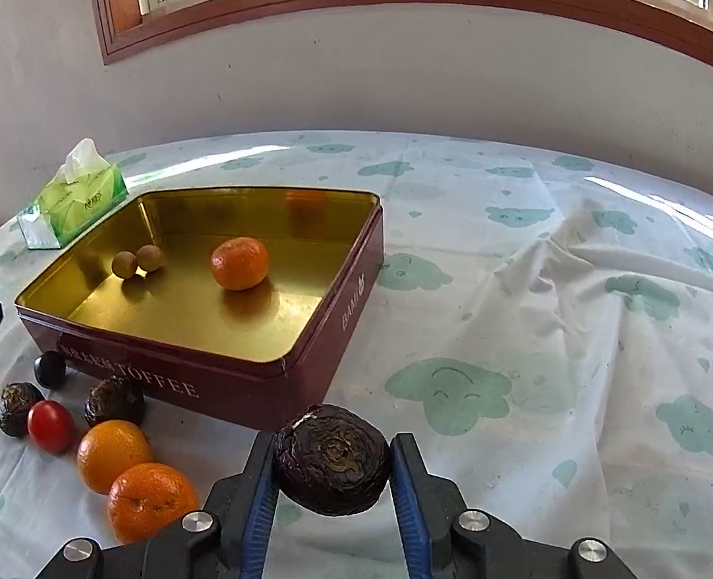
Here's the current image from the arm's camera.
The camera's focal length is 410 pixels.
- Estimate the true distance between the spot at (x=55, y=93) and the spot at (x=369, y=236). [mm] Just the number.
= 1206
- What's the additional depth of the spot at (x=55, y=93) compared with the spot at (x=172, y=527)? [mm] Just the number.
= 783
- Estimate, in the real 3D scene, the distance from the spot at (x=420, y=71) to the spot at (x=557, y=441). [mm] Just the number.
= 635
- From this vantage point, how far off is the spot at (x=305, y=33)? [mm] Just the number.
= 635
